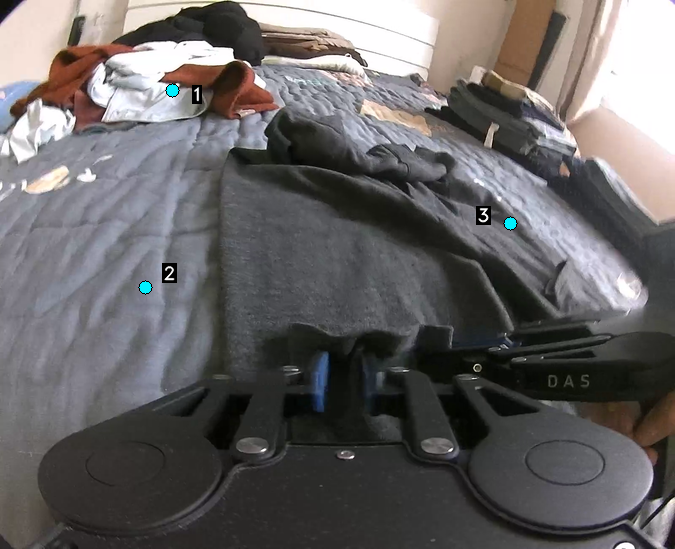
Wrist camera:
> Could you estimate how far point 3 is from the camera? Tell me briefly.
From where the picture was taken, point 3 is about 368mm away.
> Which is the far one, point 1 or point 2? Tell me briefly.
Between point 1 and point 2, the object deeper in the scene is point 1.
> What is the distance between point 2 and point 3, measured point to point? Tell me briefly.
Going straight from point 2 to point 3 covers 399mm.
